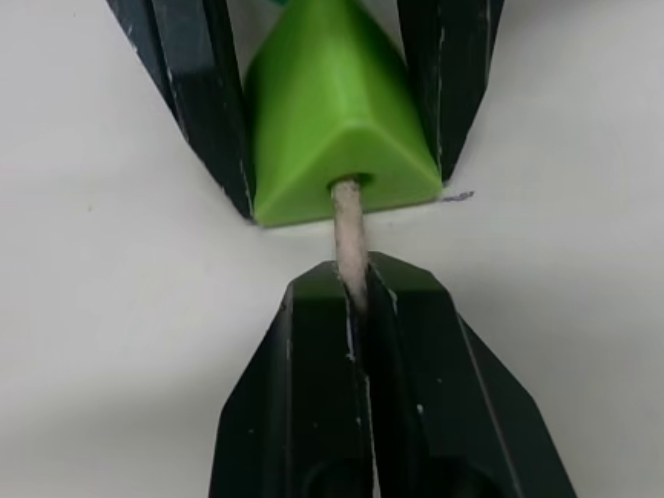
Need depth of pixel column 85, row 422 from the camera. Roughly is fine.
roughly 10 cm
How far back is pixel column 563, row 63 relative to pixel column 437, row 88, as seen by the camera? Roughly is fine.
roughly 2 cm
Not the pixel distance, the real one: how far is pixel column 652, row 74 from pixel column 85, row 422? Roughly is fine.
roughly 12 cm
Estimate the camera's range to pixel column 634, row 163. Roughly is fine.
roughly 11 cm
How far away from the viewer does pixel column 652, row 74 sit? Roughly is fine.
roughly 12 cm
